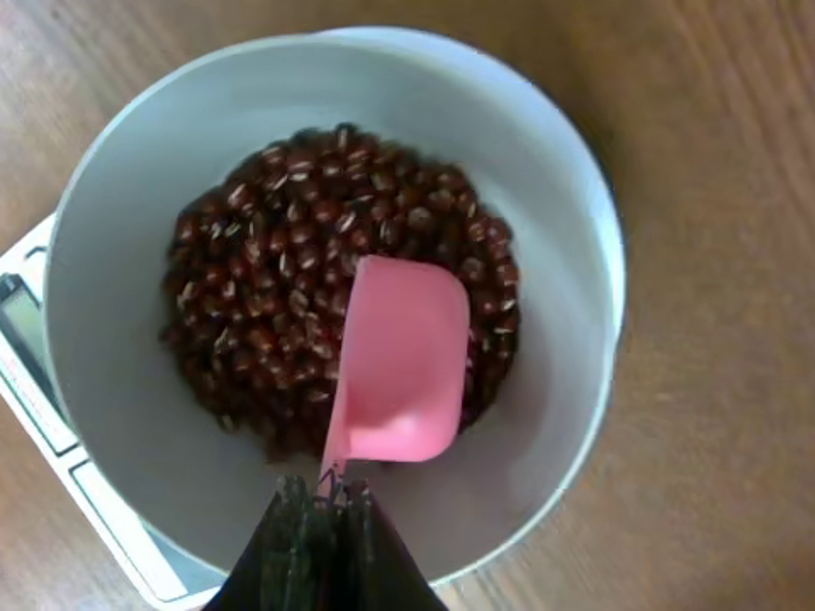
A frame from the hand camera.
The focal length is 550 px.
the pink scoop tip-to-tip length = 4 centimetres
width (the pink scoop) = 3 centimetres
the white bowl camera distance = 11 centimetres
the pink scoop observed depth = 12 centimetres
